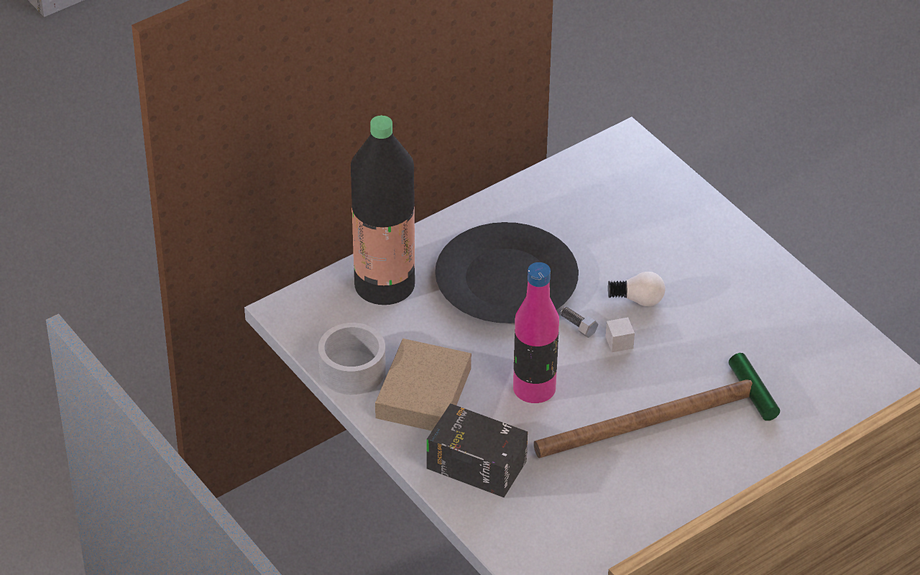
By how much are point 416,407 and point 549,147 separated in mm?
1504

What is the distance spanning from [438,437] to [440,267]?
37.5 centimetres

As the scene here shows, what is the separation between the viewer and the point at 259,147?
12.564 feet

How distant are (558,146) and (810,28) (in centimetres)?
63.3

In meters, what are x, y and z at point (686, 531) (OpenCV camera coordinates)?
(0.271, 0.292, 3.052)

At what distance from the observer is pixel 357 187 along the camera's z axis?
353.7 cm

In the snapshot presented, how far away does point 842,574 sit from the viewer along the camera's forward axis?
3361 millimetres

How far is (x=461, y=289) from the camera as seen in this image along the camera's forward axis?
3689 millimetres

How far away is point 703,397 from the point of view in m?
3.522

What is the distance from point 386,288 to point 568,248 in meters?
0.284

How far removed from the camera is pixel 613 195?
3844 millimetres

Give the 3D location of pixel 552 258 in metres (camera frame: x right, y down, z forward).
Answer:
(0.135, -0.043, 3.734)

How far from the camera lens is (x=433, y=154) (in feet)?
13.425

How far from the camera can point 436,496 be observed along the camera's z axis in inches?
134.88

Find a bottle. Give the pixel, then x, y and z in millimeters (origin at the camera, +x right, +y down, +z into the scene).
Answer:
(536, 339), at (104, 70, 3455)

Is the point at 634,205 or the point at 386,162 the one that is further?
the point at 634,205

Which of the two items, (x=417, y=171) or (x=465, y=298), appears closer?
(x=465, y=298)

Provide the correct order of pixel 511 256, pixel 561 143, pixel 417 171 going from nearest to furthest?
1. pixel 511 256
2. pixel 417 171
3. pixel 561 143
